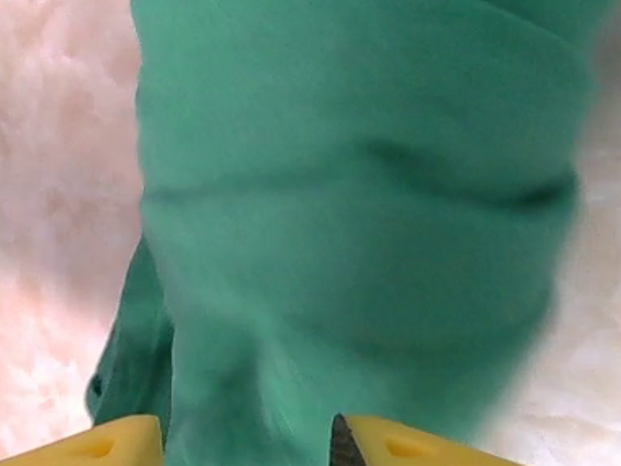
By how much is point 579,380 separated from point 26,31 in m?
0.309

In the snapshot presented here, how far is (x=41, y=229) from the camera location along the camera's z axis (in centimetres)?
33.5

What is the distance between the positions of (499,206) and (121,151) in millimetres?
188

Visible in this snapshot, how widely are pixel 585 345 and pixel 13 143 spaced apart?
0.300 m

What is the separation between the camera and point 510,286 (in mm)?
175

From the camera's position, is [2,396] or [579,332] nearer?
[579,332]

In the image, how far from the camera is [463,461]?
0.077 metres

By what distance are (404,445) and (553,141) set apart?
4.45 inches

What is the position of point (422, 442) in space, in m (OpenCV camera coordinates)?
(0.014, 0.026, 0.082)

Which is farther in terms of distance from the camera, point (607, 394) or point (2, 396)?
point (2, 396)

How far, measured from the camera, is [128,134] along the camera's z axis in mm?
291

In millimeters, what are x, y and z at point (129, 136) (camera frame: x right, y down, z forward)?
(-84, -45, 290)

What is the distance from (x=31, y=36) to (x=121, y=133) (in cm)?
9.2

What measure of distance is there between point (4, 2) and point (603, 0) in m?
0.311

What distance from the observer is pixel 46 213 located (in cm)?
33.3

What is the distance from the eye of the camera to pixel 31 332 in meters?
0.349

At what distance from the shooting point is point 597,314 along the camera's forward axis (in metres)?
0.188

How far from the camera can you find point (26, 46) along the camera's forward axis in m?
0.332

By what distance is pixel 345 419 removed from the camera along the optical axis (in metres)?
0.090

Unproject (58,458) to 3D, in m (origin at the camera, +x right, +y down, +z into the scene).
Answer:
(-0.030, 0.027, 0.074)
